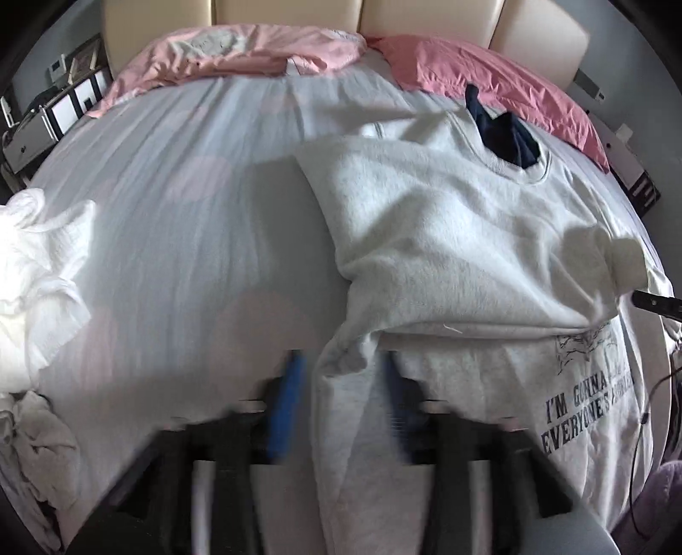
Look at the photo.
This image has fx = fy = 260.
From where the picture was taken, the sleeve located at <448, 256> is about 15 centimetres away.
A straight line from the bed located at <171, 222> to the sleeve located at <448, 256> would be 21 centimetres long.
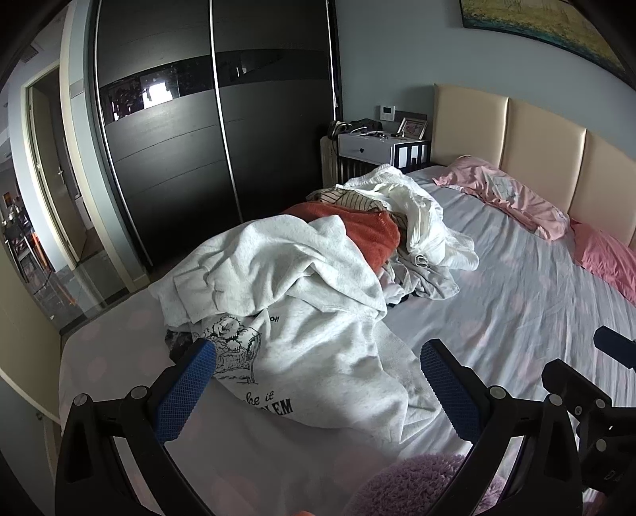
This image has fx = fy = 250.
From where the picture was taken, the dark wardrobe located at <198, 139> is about 118 centimetres away.
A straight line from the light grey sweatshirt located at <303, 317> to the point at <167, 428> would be 29 centimetres long.
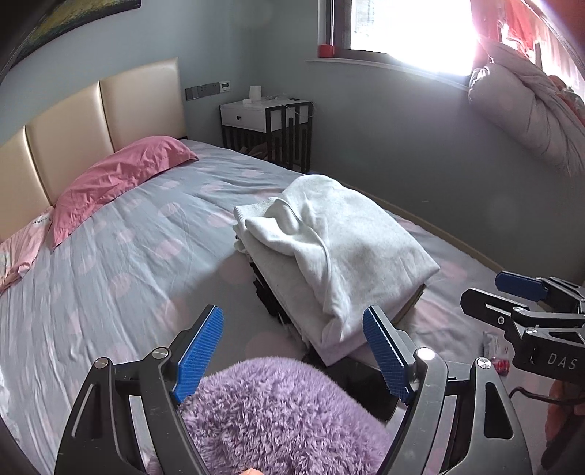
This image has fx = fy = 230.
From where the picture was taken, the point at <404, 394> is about 6 centimetres away.
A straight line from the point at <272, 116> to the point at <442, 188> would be 107 centimetres long.
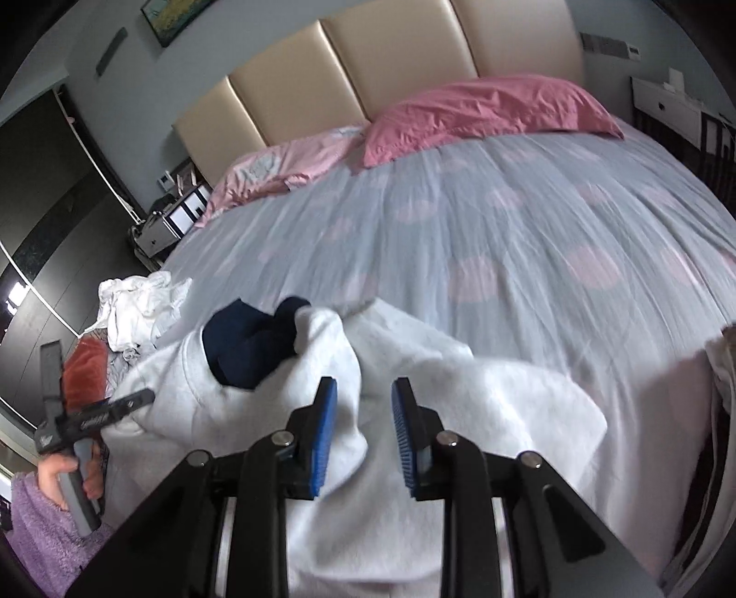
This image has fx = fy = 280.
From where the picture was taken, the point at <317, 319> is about 19 centimetres away.
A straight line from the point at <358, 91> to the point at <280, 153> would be 40 centimetres long.
